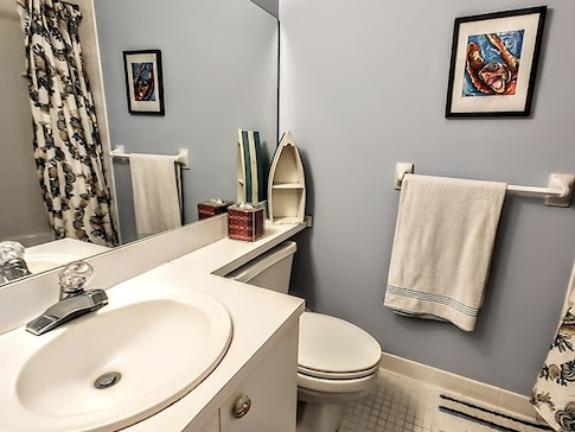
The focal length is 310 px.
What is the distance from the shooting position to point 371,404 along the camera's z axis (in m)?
1.43

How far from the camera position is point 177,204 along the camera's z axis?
45.1 inches

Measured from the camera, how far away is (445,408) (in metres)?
1.38

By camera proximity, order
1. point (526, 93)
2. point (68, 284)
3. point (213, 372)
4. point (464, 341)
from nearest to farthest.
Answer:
1. point (213, 372)
2. point (68, 284)
3. point (526, 93)
4. point (464, 341)

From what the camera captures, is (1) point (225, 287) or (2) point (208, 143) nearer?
(1) point (225, 287)

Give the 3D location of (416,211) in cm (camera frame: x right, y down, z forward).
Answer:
(55, -2, 127)

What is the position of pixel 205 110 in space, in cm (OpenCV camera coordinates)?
(-31, -41, 122)

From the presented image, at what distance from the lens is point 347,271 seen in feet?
5.18

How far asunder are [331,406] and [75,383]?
0.90 meters

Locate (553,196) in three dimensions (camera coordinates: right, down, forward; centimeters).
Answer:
(99, -7, 106)

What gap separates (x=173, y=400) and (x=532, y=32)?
1.48 meters

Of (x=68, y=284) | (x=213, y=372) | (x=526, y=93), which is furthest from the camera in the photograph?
(x=526, y=93)

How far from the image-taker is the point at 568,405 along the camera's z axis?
1087mm

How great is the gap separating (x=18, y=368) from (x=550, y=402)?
1671 millimetres

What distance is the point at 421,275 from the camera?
133 cm

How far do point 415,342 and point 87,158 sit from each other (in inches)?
60.4

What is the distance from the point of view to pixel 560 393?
1.11 m

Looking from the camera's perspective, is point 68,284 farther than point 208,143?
No

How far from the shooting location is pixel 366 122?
134cm

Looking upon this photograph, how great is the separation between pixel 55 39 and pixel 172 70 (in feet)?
1.15

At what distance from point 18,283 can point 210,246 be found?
1.97ft

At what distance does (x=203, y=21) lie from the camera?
1155 millimetres

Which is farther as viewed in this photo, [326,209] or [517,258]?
[326,209]
